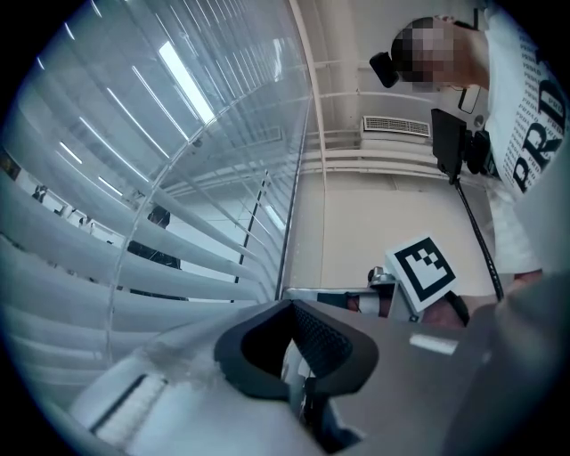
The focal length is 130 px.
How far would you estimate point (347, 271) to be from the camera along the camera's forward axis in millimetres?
1296

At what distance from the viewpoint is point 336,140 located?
1373 mm

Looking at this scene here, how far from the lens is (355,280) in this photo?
1.248 m

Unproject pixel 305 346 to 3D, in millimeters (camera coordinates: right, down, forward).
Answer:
(12, 83, 76)

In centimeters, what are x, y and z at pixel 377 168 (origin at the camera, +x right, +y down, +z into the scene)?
(107.7, -72.2, 135.6)

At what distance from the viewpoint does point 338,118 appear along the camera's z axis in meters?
1.228

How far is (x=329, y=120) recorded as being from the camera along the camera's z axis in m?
1.276

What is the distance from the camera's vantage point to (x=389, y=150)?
124.0 cm

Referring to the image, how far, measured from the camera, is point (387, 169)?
1.360 m

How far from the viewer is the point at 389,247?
1.282 meters

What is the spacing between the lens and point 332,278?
1300 millimetres

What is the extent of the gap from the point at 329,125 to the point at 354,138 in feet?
1.100

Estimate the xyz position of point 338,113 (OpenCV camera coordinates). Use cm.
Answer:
(58.4, -130.7, 118.7)
